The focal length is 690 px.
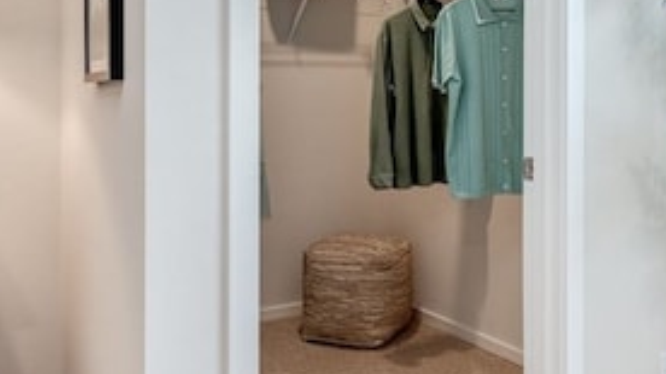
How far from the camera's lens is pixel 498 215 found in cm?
306

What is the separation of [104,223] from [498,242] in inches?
77.7

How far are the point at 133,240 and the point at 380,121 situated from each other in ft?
5.74

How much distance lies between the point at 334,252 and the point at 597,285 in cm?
157

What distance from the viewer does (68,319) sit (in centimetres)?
199

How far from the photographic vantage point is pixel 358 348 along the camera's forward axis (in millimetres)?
3130

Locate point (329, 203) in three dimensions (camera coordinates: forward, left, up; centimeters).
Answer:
(366, 2, -8)

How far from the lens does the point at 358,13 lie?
357 cm

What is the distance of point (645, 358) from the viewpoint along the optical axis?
1849mm

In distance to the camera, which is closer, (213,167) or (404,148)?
(213,167)

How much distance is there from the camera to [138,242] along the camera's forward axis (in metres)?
1.28

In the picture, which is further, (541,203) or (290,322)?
(290,322)

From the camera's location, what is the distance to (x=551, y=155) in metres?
1.66

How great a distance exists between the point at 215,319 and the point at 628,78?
1.18 m

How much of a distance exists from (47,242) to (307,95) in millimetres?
1756

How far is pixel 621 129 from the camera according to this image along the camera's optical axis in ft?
5.73

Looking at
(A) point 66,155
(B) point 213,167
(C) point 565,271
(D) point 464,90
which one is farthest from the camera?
(D) point 464,90

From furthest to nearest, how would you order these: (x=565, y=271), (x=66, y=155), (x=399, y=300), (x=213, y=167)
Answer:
1. (x=399, y=300)
2. (x=66, y=155)
3. (x=565, y=271)
4. (x=213, y=167)

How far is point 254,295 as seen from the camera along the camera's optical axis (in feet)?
4.43

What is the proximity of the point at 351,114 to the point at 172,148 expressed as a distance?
8.04 ft

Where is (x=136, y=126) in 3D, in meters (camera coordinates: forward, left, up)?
(1.28, 0.36, 0.11)

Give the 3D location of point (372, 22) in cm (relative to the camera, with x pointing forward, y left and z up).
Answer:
(359, -21, 87)

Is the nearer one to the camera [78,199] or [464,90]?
[78,199]
